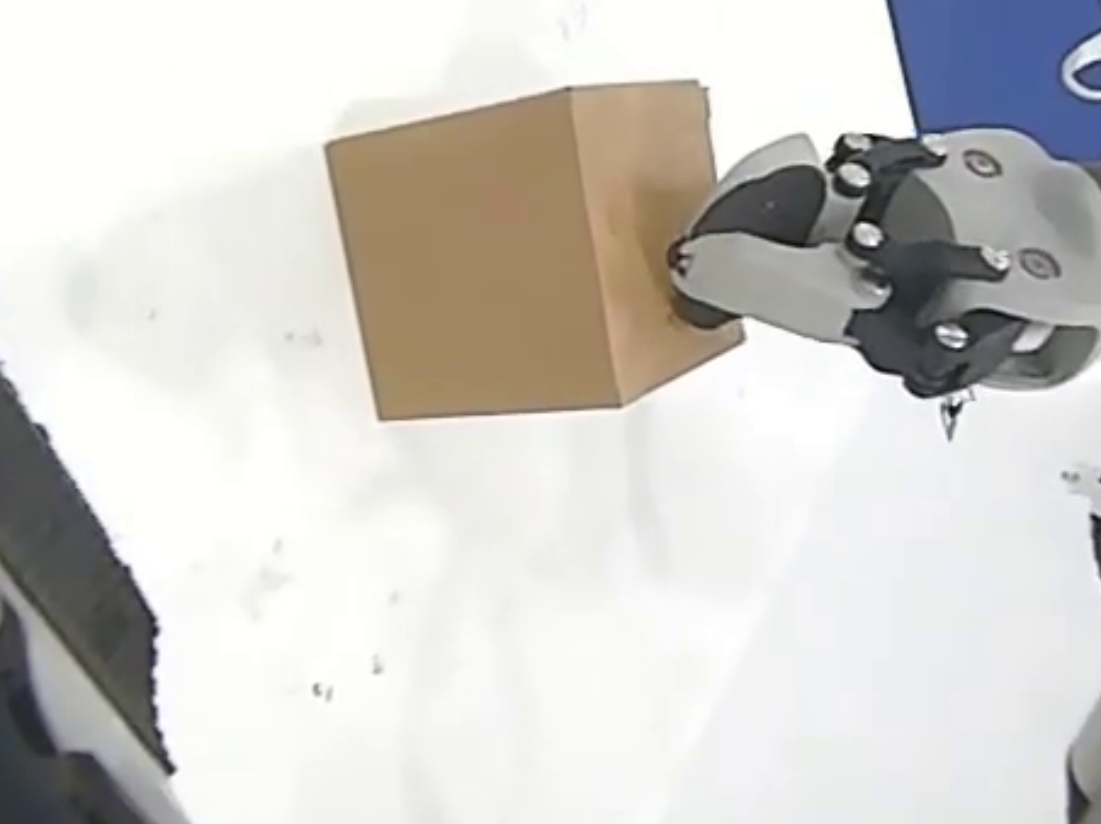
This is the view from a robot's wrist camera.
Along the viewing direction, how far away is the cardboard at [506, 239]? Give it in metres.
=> 0.298 m
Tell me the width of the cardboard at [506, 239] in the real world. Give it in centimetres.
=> 9.1 cm
